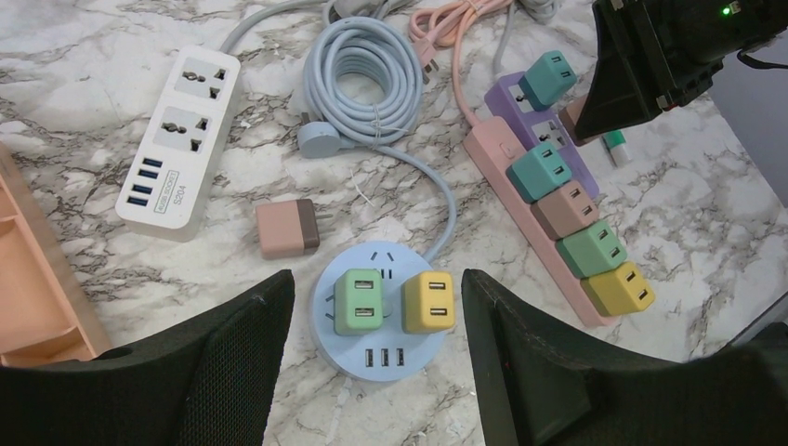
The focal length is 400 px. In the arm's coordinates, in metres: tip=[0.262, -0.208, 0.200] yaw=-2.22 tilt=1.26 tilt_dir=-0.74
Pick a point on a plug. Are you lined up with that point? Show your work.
Plug: pixel (619, 292)
Going straight down, the gripper lands at: (320, 329)
Gap right in the picture: about 0.245 m
Gap up in the picture: about 0.034 m
Picture right, in the arm's axes = (cos(yaw), sin(yaw)) = (cos(-2.22), sin(-2.22)) = (-0.605, -0.797)
Picture up, in the arm's axes = (-sin(yaw), cos(yaw)) = (0.797, -0.605)
Move = gap right * picture right + gap up * picture up = 0.245 * (-0.605, -0.797) + 0.034 * (0.797, -0.605) = (-0.121, -0.216) m
Target = tip + move = (0.262, -0.208) + (-0.121, -0.216) = (0.141, -0.424) m
Length of the move = sqrt((-0.121)^2 + (-0.216)^2) = 0.248 m
Lined up (within 0.02 m)? 0.248 >= 0.02, so no
